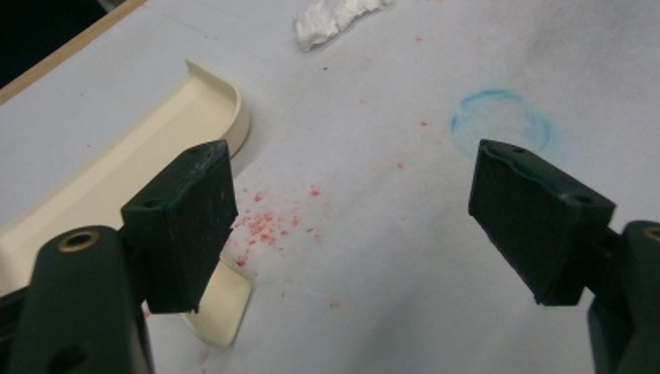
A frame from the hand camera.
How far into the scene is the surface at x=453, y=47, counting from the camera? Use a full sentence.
In this image, the depth of the surface at x=453, y=47 is roughly 21.2 centimetres.

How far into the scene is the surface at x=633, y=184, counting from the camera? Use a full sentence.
In this image, the depth of the surface at x=633, y=184 is roughly 14.1 centimetres.

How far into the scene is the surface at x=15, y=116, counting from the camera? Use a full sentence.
In this image, the depth of the surface at x=15, y=116 is roughly 31.7 centimetres.

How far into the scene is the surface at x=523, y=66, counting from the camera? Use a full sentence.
In this image, the depth of the surface at x=523, y=66 is roughly 18.9 centimetres.

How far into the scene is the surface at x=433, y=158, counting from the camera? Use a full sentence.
In this image, the depth of the surface at x=433, y=158 is roughly 17.4 centimetres.

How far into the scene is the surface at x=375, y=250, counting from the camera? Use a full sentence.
In this image, the depth of the surface at x=375, y=250 is roughly 15.7 centimetres.

